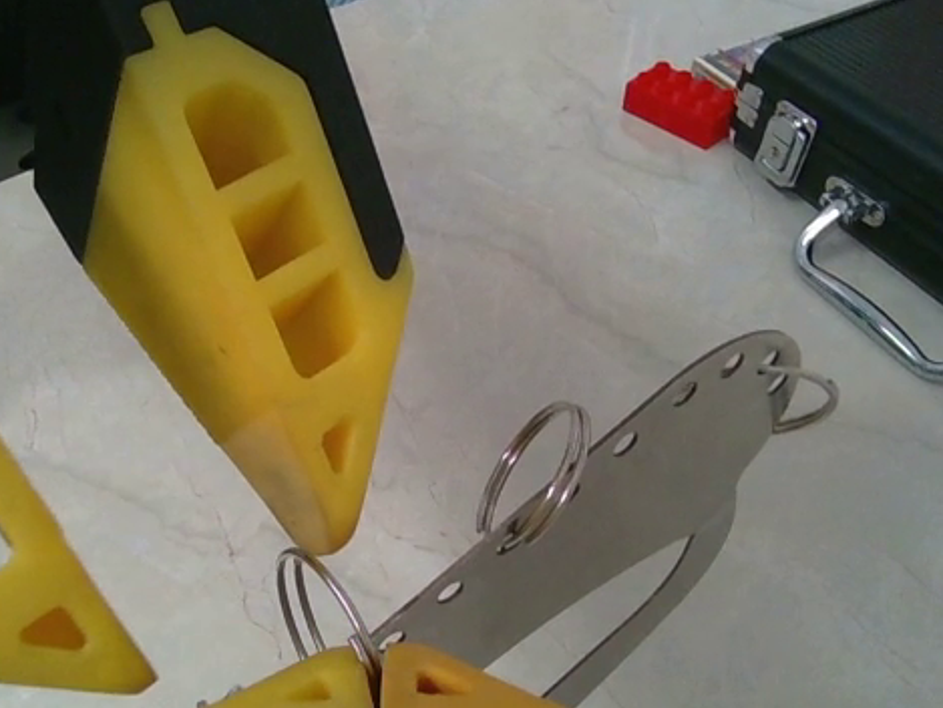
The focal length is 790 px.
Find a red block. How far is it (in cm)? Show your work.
Position in the image: (682, 103)
Edges: (628, 82), (728, 123)
Size in the image = √((728 − 628)² + (123 − 82)²) = 108 px
Real size ≈ 6.5 cm
Depth = focal length × real size ÷ size in the image = 790 × 6.5 ÷ 108 = 47.5 cm
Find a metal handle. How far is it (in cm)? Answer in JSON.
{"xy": [875, 322], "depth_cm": 35.9}
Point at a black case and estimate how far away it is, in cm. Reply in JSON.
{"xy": [901, 81], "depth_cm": 37.8}
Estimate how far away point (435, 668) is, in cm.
8.3
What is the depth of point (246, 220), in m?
0.09
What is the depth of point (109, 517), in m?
0.35
